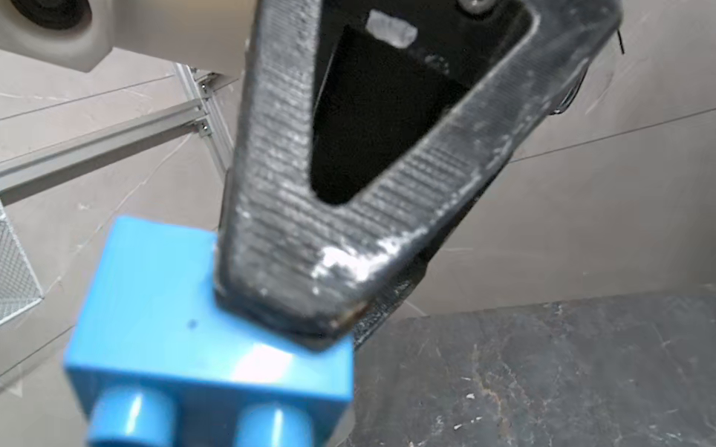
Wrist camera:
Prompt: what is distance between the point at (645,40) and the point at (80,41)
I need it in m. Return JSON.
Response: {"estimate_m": 0.64}

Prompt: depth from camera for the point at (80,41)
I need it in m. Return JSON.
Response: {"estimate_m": 0.13}

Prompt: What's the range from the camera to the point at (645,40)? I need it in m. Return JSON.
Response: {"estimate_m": 0.60}

